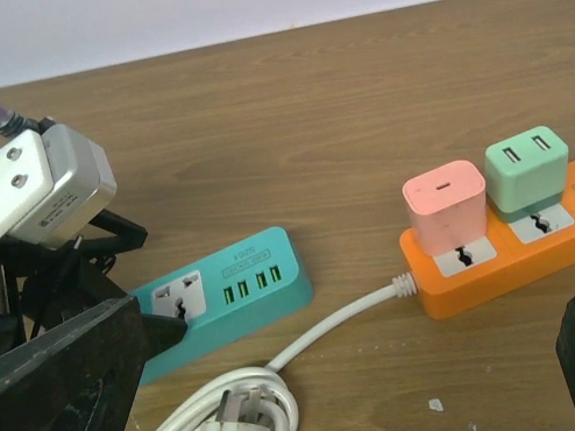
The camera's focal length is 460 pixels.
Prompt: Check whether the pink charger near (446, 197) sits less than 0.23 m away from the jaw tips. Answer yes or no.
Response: yes

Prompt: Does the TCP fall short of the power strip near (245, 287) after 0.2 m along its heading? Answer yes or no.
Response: no

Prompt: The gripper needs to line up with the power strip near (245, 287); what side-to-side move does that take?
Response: 6.6 cm left

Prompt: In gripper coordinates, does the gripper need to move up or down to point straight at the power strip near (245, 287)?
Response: down

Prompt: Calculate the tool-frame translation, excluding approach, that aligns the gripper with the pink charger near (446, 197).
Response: 5.0 cm right, then 4.8 cm down

